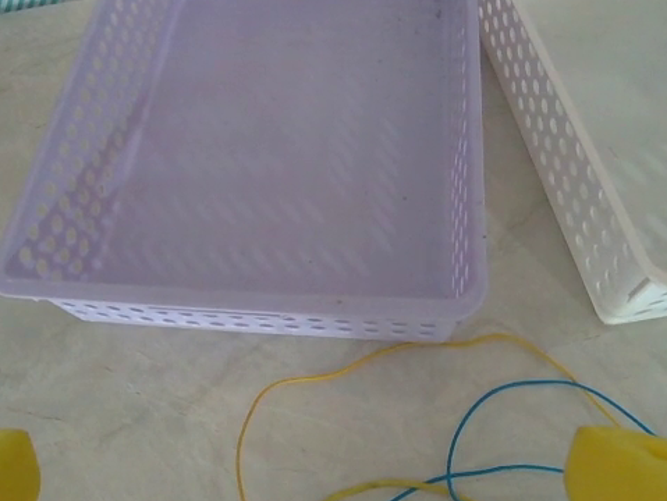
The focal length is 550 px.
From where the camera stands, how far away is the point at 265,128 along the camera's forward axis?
40.4 centimetres

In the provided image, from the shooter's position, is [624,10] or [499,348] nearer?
[499,348]

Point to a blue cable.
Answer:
[513,384]

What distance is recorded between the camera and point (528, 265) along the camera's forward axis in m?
0.337

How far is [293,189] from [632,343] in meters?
0.224

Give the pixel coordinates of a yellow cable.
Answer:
(247, 420)

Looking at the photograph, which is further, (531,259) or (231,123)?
(231,123)

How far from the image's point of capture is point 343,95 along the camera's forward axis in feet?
1.349

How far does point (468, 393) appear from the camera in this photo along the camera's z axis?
1.005 feet

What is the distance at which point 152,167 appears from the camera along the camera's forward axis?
0.399 meters

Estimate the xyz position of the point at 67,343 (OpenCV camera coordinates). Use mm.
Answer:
(-173, 60, 344)

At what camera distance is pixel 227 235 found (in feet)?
1.201

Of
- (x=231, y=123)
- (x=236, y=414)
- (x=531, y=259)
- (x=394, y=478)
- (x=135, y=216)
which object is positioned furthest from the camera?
(x=231, y=123)

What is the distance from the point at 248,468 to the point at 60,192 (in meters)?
0.200

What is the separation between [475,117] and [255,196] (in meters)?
0.158

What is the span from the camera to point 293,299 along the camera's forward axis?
25.4 cm

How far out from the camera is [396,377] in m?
0.314

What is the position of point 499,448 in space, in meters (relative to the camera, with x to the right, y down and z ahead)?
(0.087, 0.104, 0.292)

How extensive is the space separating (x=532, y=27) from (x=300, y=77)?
0.582 feet
